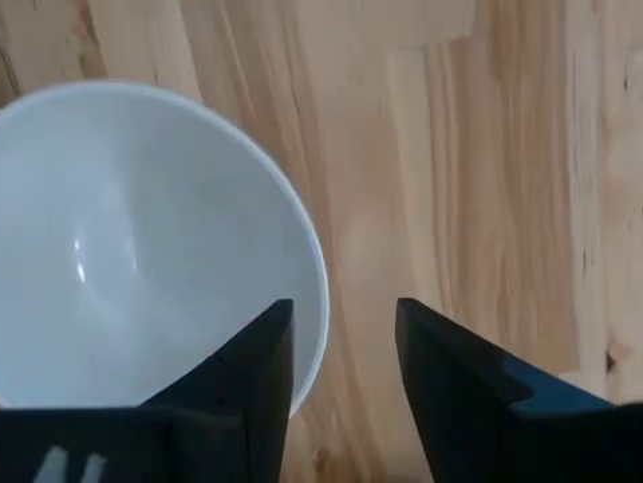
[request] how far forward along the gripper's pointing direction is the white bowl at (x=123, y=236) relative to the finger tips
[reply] 10.9 cm
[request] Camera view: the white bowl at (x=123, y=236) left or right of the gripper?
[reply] left
